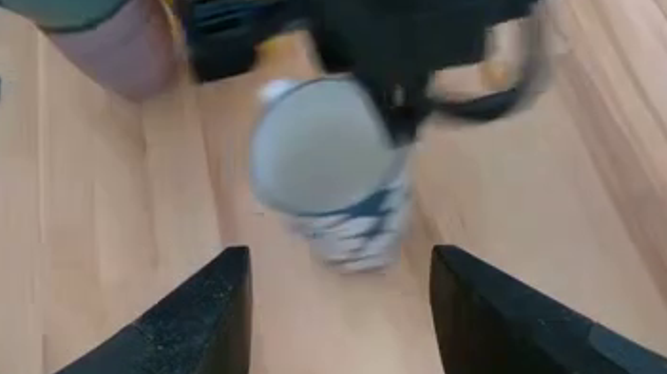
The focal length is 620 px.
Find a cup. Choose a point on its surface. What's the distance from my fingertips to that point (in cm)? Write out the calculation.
Where the fingertips would meet: at (345, 267), depth ≈ 10.9 cm
Cup: at (325, 160), depth ≈ 32.2 cm
Forward = object depth - fingertip depth = 32.2 - 10.9 = 21.3 cm
Right of the fingertips ≈ 1.1 cm
Down from the fingertips ≈ -2.0 cm
Straight-line distance = sqrt(forward^2 + right^2 + down^2) = sqrt(21.3^2 + 1.1^2 + (-2.0)^2) = 21.4 cm
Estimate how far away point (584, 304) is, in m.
0.360
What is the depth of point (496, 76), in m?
0.443
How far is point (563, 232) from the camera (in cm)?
38.1
